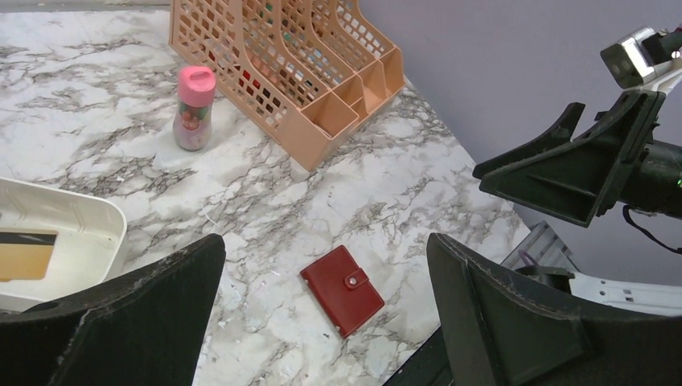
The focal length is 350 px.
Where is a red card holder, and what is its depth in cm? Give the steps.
Location: (349, 297)
Edge pixels: (321, 257), (365, 322)
Apparent span = sqrt((365 - 321)**2 + (322 - 257)**2) = 78 px
Real span ~ 10.4 cm
Distance from the camera = focal length * real span / apparent span = 350 * 10.4 / 78 = 46.7 cm
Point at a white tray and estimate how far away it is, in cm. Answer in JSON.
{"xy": [86, 219], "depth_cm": 37.8}
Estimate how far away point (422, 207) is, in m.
0.639
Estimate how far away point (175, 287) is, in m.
0.103
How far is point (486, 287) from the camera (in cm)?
9.1
